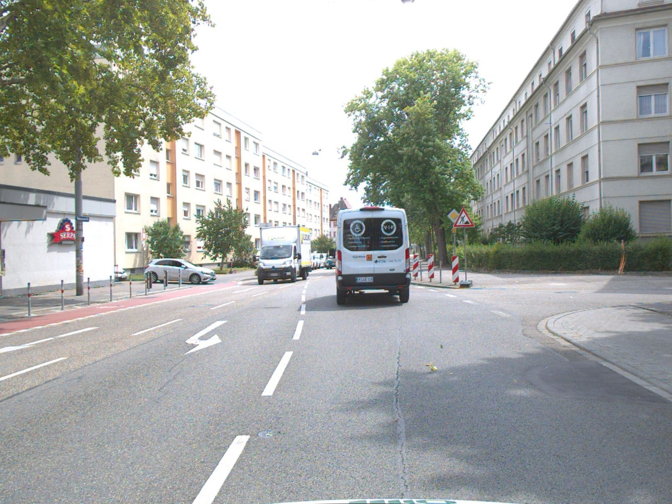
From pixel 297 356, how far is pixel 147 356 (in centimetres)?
219

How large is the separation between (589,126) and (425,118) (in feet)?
47.0

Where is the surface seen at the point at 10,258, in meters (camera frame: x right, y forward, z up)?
(-13.54, 28.91, -0.28)

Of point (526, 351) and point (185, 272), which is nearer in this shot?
point (526, 351)

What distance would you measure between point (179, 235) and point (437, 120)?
2177cm

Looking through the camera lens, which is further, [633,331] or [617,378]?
[633,331]

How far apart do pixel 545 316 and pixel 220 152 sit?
5964 centimetres

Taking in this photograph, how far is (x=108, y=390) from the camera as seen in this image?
7.59 m

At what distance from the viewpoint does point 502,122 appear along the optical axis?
77365mm

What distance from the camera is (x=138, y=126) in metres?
29.6

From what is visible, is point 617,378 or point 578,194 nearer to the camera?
point 617,378

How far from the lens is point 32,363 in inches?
387

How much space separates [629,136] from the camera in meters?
36.2

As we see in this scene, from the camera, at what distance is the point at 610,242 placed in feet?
98.1

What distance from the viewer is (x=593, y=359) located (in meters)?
9.22

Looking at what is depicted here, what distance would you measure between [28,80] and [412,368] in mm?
21736

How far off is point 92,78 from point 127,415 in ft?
47.3

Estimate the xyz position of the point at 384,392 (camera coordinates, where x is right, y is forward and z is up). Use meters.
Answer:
(0.52, 7.23, -1.43)

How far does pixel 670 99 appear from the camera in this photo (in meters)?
35.8

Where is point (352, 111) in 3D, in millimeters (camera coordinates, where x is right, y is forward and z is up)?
(1294, 53210, 10501)

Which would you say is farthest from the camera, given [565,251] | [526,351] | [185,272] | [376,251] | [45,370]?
[185,272]

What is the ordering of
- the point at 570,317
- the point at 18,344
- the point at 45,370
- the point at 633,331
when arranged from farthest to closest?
the point at 570,317 > the point at 18,344 > the point at 633,331 > the point at 45,370

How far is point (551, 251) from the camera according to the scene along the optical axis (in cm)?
3250
